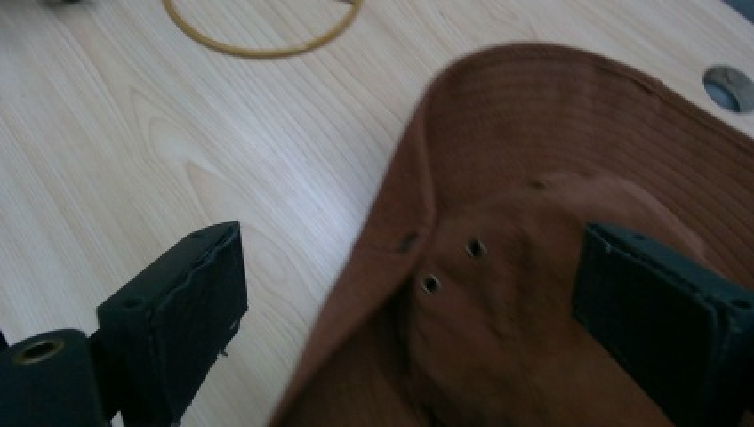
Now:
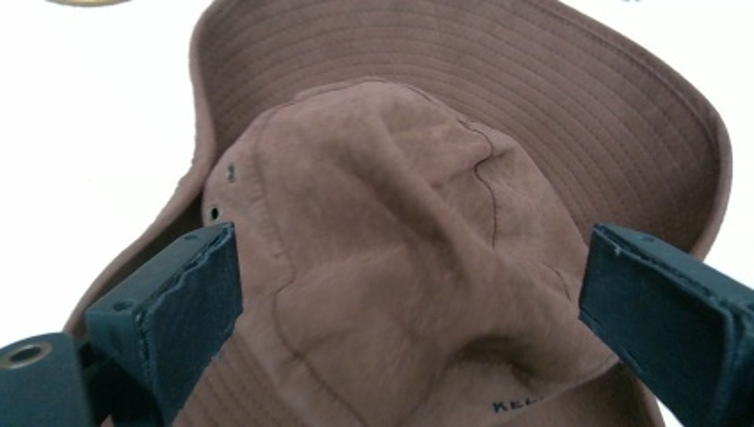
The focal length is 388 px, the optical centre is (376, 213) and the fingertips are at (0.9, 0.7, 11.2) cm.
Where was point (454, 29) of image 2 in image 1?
[608, 124]
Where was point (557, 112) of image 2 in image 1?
[697, 210]
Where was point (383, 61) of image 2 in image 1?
[541, 145]
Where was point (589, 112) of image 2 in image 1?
[732, 214]
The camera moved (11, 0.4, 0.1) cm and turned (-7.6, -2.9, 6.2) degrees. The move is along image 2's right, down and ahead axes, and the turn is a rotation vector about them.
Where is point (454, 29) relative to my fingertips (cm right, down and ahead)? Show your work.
Same point in image 1: (608, 124)
Lens distortion: small
With the camera's turn undone = (608, 124) rotated by (7.6, 2.9, -6.2) degrees = (632, 36)
Parallax in x = 632 - 454 = 178 px
Pixels from centre = 632 - 376 = 256 px
Depth = (focal length * move right - pixels from centre * move ahead) / parallax = (388 * 11 - 256 * 0.1) / 178 = (4268 - 25.6) / 178 = 4242.4 / 178 = 23.8 cm
Right of the camera = (x - centre x) * depth / focal length = (454 - 376) * 23.8 / 388 = 4.8 cm
Down from the camera = (y - centre y) * depth / focal length = (29 - 213) * 23.8 / 388 = -11.3 cm
From the fingertips = (right, down, depth) - fingertips = (4.8, -11.3, 23.8) - (0.9, 0.7, 11.2) = (3.9, -12.0, 12.6) cm
Between the fingers? no
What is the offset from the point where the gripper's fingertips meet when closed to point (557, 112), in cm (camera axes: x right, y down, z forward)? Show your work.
Same point in image 1: (697, 210)
Lens distortion: small
With the camera's turn undone = (697, 210) rotated by (7.6, 2.9, -6.2) degrees = (732, 119)
Parallax in x = 732 - 557 = 175 px
Pixels from centre = 732 - 376 = 356 px
Depth = (focal length * move right - pixels from centre * move ahead) / parallax = (388 * 11 - 356 * 0.1) / 175 = (4268 - 35.6) / 175 = 4232.4 / 175 = 24.2 cm
Right of the camera = (x - centre x) * depth / focal length = (557 - 376) * 24.2 / 388 = 11.3 cm
Down from the camera = (y - centre y) * depth / focal length = (112 - 213) * 24.2 / 388 = -6.3 cm
From the fingertips = (right, down, depth) - fingertips = (11.3, -6.3, 24.2) - (0.9, 0.7, 11.2) = (10.4, -7.0, 13.0) cm
Between the fingers? no
